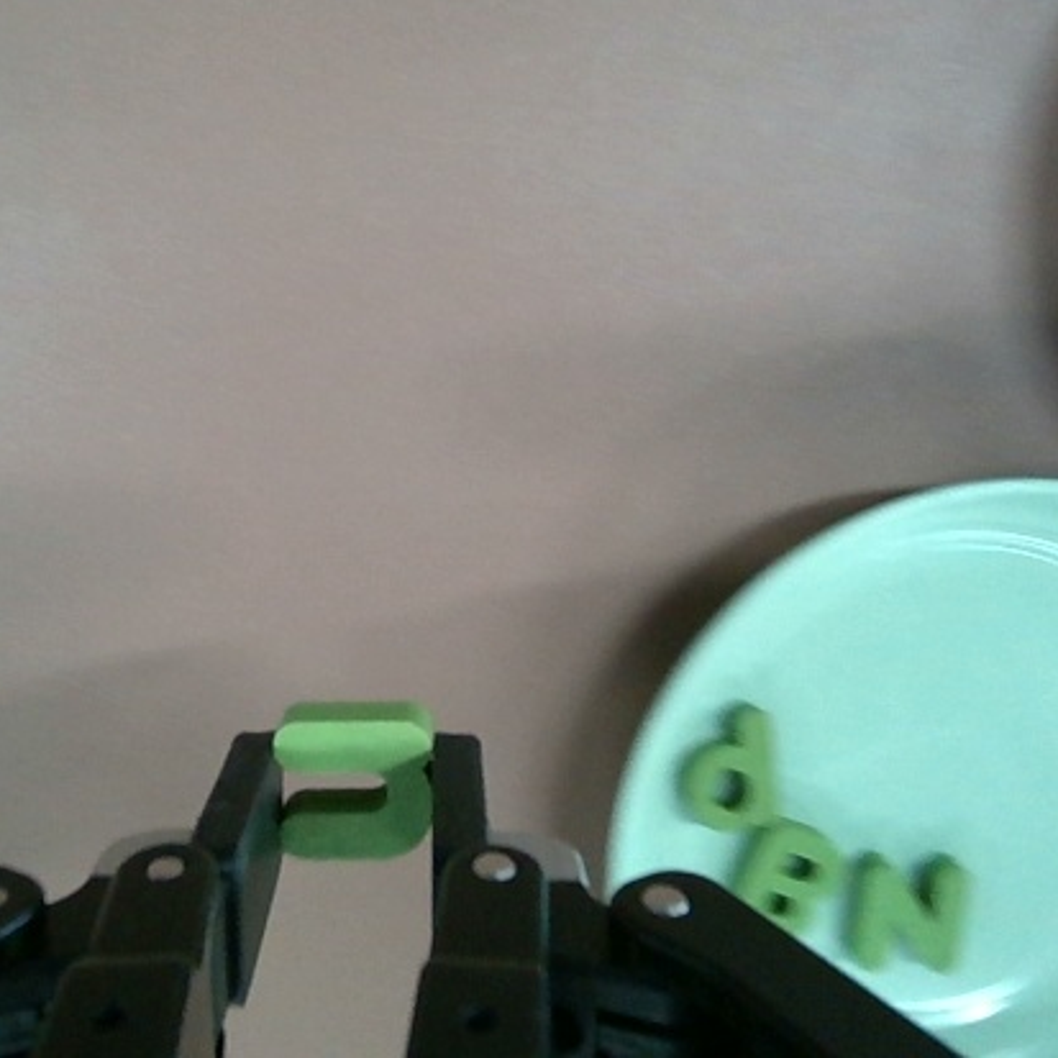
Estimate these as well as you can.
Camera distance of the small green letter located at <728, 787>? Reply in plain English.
The range from the camera to the small green letter located at <728, 787> is 26.6 centimeters.
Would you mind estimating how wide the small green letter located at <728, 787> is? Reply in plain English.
The breadth of the small green letter located at <728, 787> is about 2.4 centimeters.
